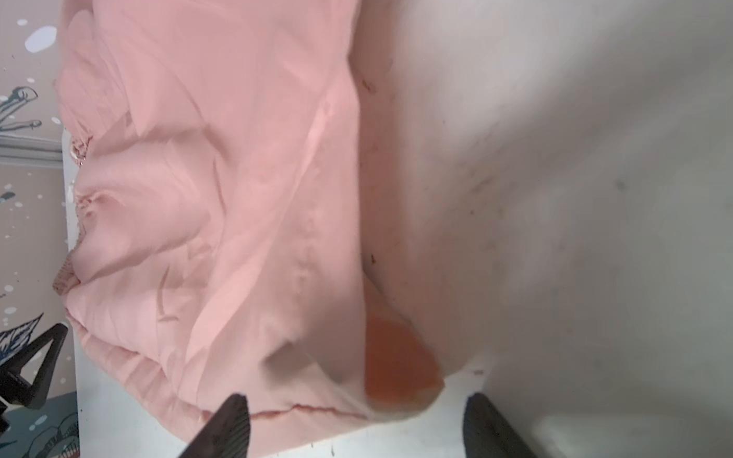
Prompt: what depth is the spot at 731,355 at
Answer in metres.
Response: 0.068

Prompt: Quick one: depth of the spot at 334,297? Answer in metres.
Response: 0.113

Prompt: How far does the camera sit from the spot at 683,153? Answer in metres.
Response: 0.070

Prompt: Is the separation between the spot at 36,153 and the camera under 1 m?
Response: Yes.

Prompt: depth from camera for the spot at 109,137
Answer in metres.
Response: 0.313

